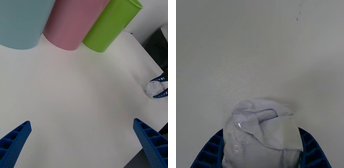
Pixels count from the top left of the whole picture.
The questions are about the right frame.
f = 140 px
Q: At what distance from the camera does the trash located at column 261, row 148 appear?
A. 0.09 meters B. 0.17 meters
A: A
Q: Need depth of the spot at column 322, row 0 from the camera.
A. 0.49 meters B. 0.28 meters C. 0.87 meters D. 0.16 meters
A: D
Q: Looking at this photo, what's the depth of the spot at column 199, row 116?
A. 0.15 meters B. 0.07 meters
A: A
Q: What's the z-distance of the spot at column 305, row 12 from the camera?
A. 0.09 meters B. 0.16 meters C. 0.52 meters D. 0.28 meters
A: B
